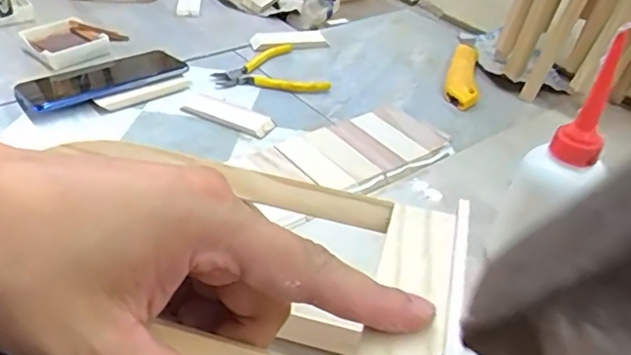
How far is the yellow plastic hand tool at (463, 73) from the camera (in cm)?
64.3
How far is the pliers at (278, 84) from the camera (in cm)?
62.8
